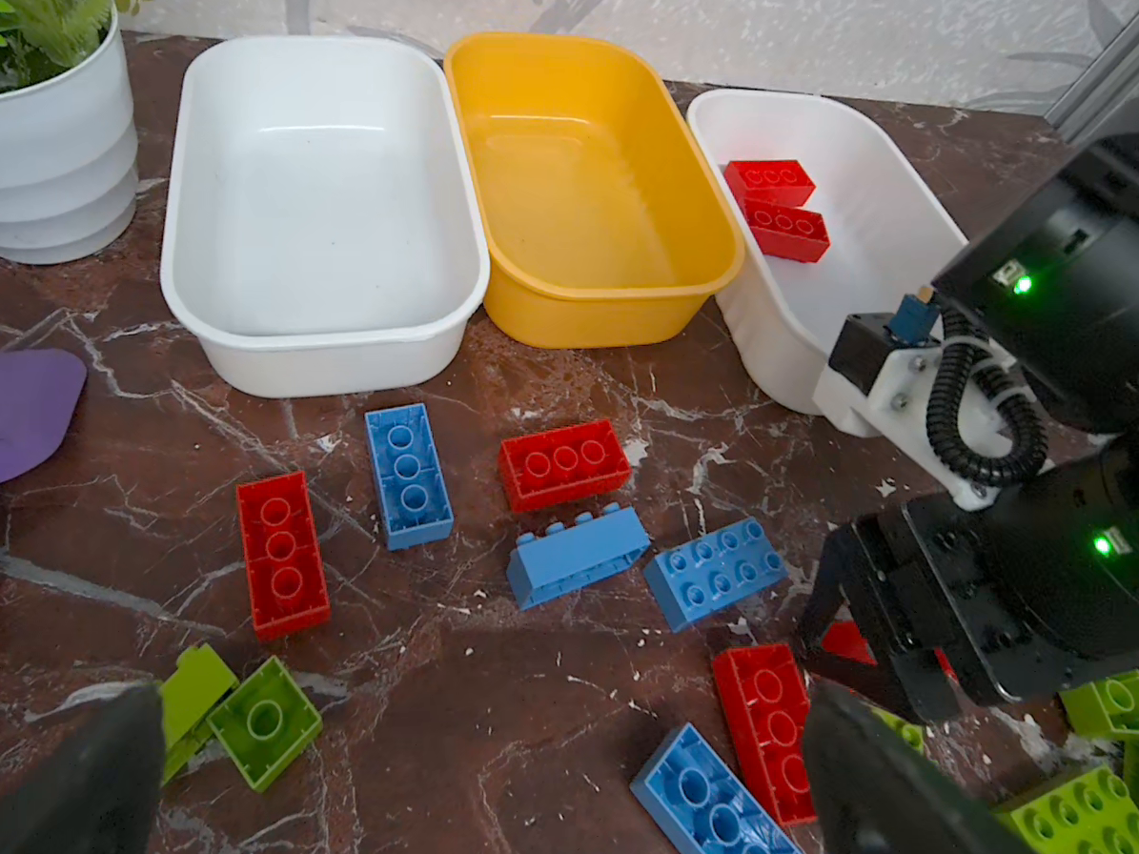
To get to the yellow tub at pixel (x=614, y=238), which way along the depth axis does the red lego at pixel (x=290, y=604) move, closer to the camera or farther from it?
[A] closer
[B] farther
[B]
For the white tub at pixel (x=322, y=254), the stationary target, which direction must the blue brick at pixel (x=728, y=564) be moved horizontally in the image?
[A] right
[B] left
[B]
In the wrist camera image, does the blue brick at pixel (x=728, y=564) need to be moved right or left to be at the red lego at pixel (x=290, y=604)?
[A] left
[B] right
[A]
